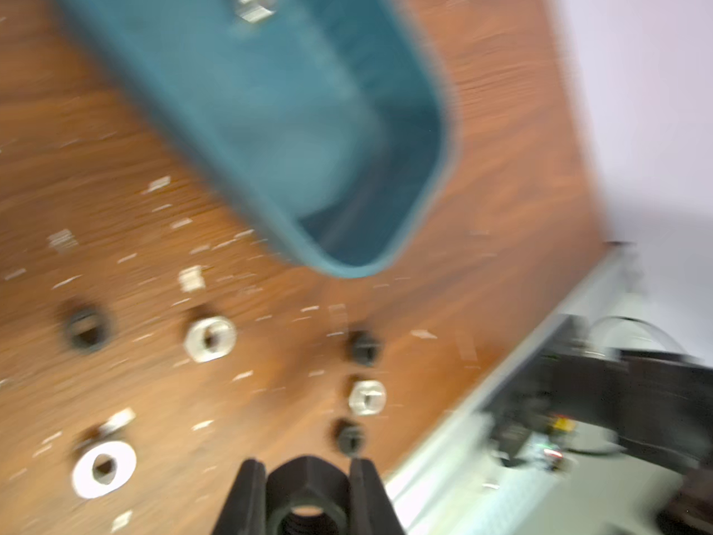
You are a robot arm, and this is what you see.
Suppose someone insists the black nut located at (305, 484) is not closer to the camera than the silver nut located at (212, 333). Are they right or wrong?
wrong
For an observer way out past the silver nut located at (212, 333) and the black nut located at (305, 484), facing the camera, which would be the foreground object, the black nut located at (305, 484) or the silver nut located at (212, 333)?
the silver nut
